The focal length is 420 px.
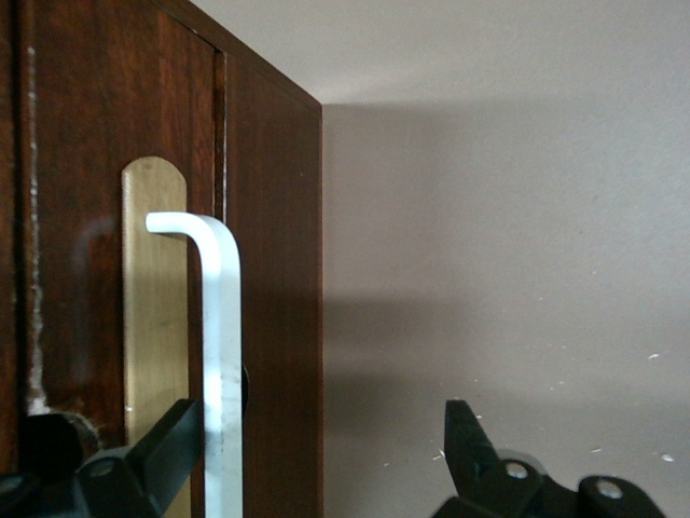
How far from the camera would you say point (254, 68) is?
0.21 meters

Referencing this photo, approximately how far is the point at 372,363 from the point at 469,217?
11.5cm

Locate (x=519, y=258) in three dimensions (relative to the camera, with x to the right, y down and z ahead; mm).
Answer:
(102, -3, 248)

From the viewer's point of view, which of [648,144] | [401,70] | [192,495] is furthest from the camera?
[401,70]

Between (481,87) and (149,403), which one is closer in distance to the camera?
(149,403)

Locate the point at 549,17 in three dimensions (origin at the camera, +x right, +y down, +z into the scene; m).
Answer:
(0.116, -0.142, 0.239)

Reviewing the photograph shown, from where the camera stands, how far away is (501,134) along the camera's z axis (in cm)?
25.0

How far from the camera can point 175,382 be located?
0.521 ft

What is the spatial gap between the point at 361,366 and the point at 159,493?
177mm

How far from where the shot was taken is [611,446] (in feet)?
0.76

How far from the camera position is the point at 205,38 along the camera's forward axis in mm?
179

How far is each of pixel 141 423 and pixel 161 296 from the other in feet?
0.15

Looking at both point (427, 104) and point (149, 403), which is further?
point (427, 104)

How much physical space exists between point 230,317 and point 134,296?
33 mm

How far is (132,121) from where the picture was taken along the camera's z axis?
144 mm

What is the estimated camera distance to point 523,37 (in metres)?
0.24

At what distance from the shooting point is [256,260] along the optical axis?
0.22 m
